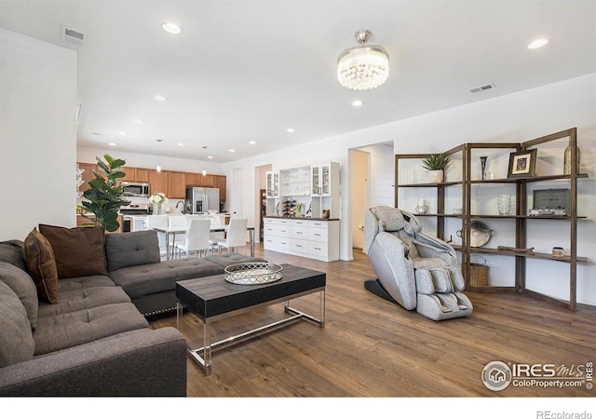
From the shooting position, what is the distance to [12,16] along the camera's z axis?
223 cm

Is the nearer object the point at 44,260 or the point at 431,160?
the point at 44,260

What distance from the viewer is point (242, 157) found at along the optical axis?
8.50m

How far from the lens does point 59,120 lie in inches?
106

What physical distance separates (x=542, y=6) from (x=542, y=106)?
1822mm

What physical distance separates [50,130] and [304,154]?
4709 millimetres

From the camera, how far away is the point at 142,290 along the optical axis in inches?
97.6

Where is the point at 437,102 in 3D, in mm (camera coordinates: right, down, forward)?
(1976, -1513, 3947)

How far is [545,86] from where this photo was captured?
338cm

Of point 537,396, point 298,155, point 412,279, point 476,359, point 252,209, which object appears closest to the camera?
point 537,396

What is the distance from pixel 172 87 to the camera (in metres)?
3.49

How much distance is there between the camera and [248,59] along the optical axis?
280cm

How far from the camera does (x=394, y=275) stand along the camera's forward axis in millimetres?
2992

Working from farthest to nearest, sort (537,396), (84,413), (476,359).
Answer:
(476,359) → (537,396) → (84,413)

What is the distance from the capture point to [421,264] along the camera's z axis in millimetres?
2992

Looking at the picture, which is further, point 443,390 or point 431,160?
point 431,160

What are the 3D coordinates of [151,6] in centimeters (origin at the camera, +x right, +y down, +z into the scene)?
(-109, -151, 207)

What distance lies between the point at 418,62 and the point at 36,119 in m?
3.74

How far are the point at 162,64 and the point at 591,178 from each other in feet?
15.9

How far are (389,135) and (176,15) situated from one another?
3.77 m

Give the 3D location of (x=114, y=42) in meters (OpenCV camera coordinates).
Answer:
(-1.68, -1.53, 2.55)

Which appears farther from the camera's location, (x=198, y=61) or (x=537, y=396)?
(x=198, y=61)

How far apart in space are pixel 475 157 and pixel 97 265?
4.77 meters
